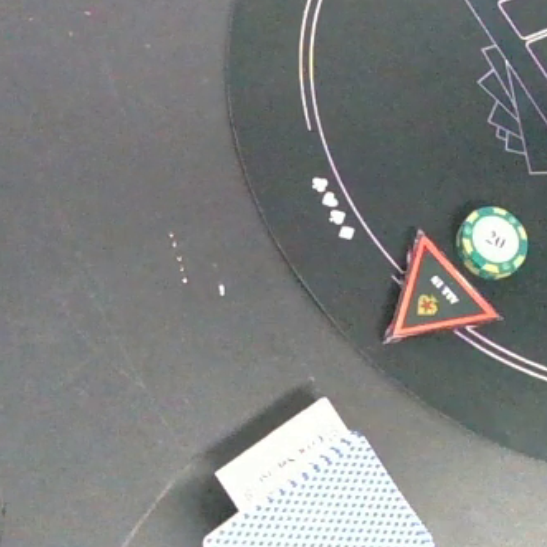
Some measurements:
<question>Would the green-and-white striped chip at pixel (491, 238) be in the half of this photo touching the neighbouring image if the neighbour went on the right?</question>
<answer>yes</answer>
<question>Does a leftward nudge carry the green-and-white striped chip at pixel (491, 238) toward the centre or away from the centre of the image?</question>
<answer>toward the centre</answer>
